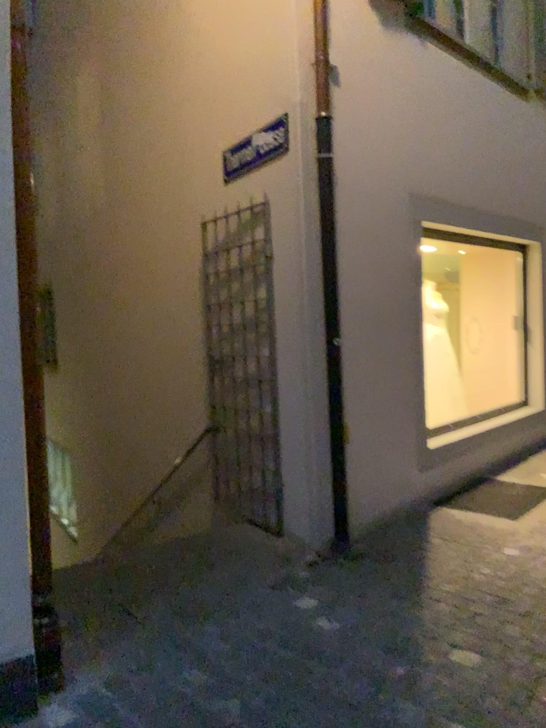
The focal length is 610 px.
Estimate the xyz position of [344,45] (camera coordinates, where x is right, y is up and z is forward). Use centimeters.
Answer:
(45, 192, 376)

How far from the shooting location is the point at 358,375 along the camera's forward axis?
3.93 m

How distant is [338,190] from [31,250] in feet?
6.84

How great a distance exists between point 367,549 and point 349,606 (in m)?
0.73

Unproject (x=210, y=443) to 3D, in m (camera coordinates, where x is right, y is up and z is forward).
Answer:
(-0.47, -0.67, 4.67)

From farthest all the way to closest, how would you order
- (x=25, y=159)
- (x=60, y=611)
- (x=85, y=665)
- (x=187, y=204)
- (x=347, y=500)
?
1. (x=187, y=204)
2. (x=347, y=500)
3. (x=60, y=611)
4. (x=85, y=665)
5. (x=25, y=159)

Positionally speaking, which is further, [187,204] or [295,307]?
[187,204]

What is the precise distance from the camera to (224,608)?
9.44 feet

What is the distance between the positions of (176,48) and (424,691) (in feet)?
14.5

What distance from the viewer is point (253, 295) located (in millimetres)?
3979

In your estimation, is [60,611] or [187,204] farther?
[187,204]

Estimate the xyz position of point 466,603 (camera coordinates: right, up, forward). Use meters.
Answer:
(0.92, -1.16, 2.87)

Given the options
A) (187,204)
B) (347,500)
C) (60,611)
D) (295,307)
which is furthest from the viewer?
(187,204)

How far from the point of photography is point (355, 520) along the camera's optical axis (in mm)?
3992

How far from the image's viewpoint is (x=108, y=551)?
12.2 feet

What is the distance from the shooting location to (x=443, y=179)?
4738 mm

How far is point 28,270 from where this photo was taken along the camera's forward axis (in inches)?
89.4

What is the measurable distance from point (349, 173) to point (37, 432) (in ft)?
8.33

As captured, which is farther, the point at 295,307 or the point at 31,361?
the point at 295,307

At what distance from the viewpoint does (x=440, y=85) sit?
473 centimetres

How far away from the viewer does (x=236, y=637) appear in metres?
2.61

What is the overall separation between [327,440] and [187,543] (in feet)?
3.68

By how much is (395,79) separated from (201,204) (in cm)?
162
